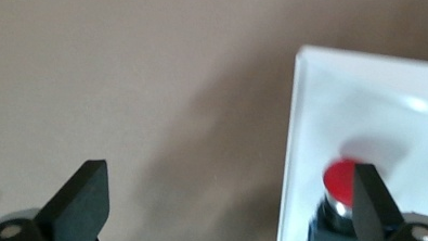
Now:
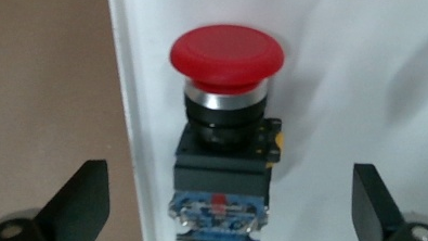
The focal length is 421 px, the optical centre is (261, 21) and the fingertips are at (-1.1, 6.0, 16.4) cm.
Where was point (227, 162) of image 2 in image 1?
[341, 238]
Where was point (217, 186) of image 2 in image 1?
out of view
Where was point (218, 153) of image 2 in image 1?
[337, 232]
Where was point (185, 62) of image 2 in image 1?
[329, 182]
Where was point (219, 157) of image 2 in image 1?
[337, 235]
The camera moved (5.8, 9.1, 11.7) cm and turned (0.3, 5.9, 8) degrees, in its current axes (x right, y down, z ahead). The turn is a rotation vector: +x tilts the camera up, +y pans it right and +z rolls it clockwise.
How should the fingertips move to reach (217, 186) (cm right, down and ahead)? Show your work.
Same point in image 1: out of view, so can't triangulate
Estimated depth: about 19.0 cm
Right of the camera = (x - centre x) * depth / focal length = (217 - 261) * 19.0 / 421 = -2.0 cm
Down from the camera = (y - centre y) * depth / focal length = (186 - 21) * 19.0 / 421 = 7.4 cm
From the fingertips = (right, down, depth) - fingertips = (-2.0, 7.4, 19.0) - (-1.1, 6.0, 16.4) = (-0.9, 1.4, 2.6) cm
Between the fingers? no
